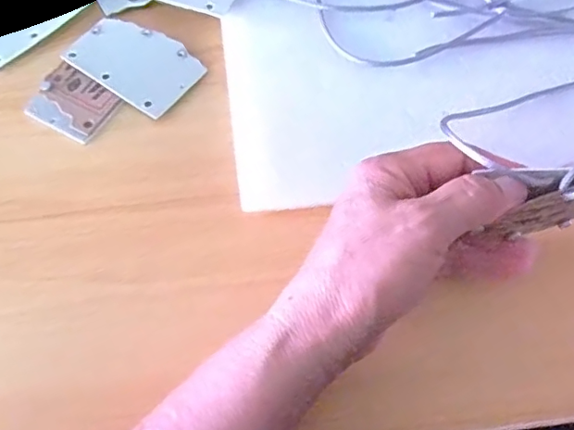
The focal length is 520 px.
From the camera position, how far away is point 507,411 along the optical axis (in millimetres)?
264

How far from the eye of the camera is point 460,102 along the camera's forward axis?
32.1cm

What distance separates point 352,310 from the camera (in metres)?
0.21

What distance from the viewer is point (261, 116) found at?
1.035 ft

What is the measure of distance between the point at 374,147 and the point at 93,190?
6.77 inches

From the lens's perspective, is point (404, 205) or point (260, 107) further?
point (260, 107)

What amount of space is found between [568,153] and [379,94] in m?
0.12

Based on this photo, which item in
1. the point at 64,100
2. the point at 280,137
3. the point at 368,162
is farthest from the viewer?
the point at 64,100

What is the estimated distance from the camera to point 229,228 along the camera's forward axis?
30.4cm

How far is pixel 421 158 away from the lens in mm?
238

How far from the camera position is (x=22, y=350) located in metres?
0.28

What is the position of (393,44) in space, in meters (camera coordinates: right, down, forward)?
(0.069, -0.111, 0.343)

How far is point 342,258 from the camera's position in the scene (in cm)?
21.3

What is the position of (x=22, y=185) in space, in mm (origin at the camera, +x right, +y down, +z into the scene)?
(-163, -18, 324)

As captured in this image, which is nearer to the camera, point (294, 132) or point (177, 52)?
point (294, 132)

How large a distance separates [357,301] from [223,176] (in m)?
0.14

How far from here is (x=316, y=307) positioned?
0.21m

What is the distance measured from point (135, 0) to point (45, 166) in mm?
140

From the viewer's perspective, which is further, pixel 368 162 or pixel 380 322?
pixel 368 162

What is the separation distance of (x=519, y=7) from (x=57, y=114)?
1.019 ft

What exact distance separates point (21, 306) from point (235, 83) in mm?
180

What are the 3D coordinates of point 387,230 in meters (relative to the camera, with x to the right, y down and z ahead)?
(0.040, 0.006, 0.211)

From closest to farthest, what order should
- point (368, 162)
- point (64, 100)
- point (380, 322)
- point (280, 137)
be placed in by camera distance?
point (380, 322)
point (368, 162)
point (280, 137)
point (64, 100)
